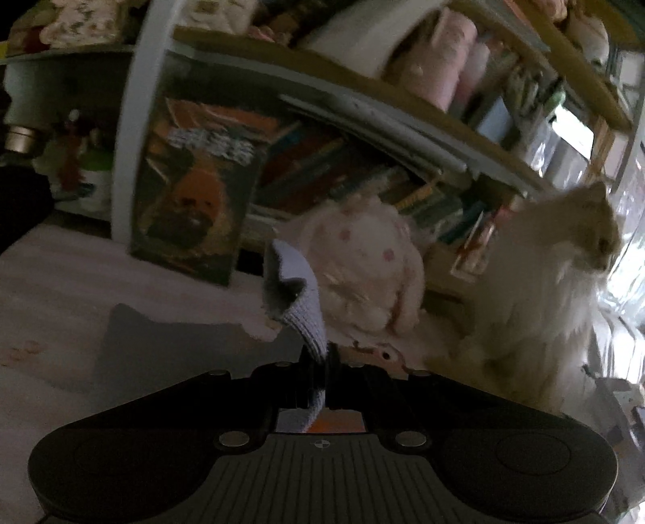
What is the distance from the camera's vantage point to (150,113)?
310 millimetres

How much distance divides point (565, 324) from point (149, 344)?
49.8 cm

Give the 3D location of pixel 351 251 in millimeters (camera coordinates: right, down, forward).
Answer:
(36, -33, 380)

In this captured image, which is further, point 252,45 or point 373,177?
point 373,177

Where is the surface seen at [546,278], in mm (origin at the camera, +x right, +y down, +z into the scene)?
(274, 2, 297)

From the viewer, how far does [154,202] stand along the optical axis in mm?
352

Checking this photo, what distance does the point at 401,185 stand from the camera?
0.504 metres

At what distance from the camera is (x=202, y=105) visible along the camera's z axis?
1.037 ft

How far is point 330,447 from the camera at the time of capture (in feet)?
0.188

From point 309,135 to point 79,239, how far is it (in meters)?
0.400

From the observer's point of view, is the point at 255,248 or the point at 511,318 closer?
the point at 511,318

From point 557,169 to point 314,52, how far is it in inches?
17.67

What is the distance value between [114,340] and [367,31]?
45.4 cm

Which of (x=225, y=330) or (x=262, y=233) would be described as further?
(x=262, y=233)

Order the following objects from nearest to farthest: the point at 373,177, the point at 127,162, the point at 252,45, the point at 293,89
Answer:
the point at 252,45
the point at 127,162
the point at 293,89
the point at 373,177

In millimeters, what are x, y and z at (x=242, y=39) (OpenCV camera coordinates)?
(-103, -302, 285)

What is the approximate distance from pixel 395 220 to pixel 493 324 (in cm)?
21.4

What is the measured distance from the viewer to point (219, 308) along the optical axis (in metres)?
0.359

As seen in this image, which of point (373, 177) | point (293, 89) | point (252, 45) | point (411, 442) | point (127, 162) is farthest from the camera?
point (373, 177)

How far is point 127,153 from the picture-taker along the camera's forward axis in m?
0.325

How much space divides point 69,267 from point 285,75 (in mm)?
411

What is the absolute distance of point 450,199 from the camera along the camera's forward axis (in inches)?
20.46

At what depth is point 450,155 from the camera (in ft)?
1.213
